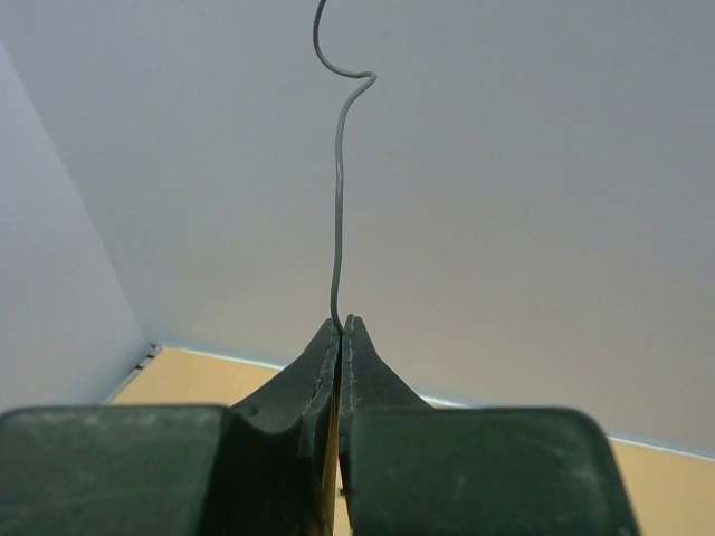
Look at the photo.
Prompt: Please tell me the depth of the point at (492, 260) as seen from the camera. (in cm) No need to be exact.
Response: 50 centimeters

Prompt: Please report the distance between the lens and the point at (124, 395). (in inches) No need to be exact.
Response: 28 inches

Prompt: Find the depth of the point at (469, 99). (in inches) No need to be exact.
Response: 16 inches

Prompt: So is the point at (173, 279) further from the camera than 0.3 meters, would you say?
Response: Yep

